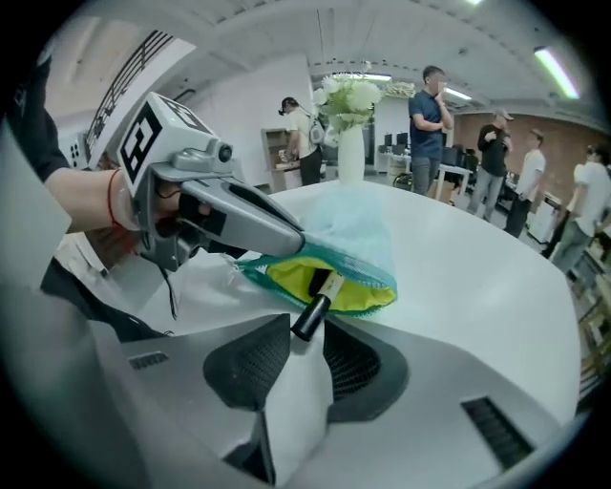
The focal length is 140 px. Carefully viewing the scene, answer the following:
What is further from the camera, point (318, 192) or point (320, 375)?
point (318, 192)

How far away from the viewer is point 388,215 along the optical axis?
274 millimetres

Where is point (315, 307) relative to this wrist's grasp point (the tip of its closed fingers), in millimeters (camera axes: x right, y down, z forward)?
(15, 0, 9)

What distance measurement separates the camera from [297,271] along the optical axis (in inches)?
5.18

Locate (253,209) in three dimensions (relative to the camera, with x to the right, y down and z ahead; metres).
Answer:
(-0.039, -0.025, 0.101)

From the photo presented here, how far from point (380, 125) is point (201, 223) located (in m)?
5.344

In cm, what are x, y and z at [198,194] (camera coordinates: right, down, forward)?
(-7.4, -3.4, 8.3)

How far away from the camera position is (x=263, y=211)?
0.353 ft

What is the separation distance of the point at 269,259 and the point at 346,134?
0.381 m

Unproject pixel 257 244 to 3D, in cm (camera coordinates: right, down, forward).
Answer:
(-3.5, 0.0, 10.0)

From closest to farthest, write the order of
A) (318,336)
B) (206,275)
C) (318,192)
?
(318,336), (206,275), (318,192)

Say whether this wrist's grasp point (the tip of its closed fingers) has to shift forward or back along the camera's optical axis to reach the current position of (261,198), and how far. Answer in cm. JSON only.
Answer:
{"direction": "forward", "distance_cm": 3.9}

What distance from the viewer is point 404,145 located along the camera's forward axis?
2.387m

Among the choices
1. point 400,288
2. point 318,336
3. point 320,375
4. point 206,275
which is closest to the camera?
point 320,375

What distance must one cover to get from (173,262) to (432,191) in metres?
2.696

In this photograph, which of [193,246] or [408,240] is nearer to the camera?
[193,246]

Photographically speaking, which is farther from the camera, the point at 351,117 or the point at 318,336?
the point at 351,117

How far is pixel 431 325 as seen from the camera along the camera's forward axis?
9.6 cm

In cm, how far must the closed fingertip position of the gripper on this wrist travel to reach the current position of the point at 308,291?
2.7

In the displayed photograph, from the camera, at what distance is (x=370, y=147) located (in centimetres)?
388.0

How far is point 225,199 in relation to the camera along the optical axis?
91mm

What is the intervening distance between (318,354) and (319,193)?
16.62 inches

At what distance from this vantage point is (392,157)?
291.5 centimetres

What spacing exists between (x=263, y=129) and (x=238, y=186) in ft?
7.345

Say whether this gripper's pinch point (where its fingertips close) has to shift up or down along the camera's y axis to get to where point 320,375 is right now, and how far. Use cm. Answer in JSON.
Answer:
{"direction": "down", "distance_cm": 4.4}

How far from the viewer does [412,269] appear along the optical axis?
0.500ft

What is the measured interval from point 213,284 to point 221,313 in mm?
54
